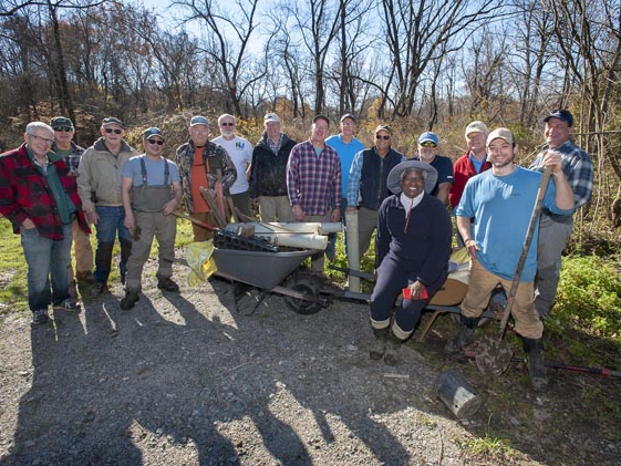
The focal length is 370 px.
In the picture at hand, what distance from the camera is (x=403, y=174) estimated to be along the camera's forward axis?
3.26 meters

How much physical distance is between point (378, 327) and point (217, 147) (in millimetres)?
2860

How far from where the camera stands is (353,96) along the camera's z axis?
2469 centimetres

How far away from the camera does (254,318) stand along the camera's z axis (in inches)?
165

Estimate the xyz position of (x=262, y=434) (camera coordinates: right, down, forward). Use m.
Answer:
(-0.33, 1.39, 2.59)

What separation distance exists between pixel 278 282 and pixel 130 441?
1.74m

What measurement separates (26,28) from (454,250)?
1990 cm

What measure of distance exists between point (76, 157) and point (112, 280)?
1697 millimetres

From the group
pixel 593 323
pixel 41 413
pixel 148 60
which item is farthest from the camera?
pixel 148 60

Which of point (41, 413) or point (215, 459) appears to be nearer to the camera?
point (215, 459)

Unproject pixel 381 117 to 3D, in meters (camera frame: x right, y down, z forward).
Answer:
(3.98, -6.43, 20.74)

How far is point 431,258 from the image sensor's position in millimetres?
3148

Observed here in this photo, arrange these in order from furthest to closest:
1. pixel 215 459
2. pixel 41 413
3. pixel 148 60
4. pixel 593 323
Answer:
pixel 148 60 > pixel 593 323 > pixel 41 413 > pixel 215 459

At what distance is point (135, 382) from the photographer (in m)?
3.14

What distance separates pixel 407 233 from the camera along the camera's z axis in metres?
3.27

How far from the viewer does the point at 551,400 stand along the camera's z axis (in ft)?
9.34

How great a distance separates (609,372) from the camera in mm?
2886

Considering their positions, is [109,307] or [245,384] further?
[109,307]

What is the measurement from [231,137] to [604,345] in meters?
4.90

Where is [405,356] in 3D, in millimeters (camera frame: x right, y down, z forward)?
(882, 1145, 3416)

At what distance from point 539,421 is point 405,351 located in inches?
45.9

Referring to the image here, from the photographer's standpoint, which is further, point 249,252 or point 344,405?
point 249,252

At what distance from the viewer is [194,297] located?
473 cm
